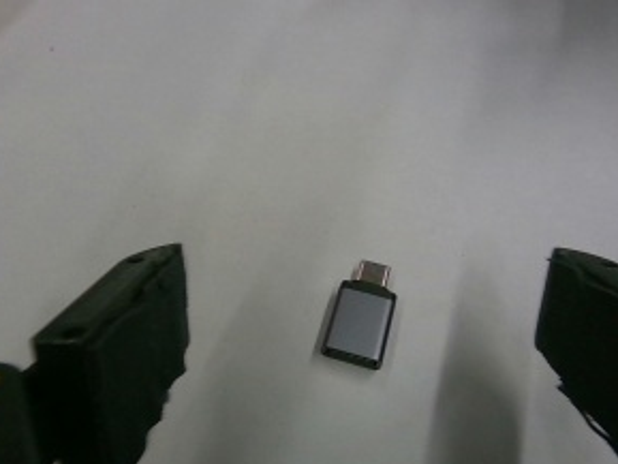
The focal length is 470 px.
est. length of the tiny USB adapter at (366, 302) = 0.027 metres
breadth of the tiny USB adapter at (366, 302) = 0.014 metres
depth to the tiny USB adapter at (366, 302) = 0.114 metres
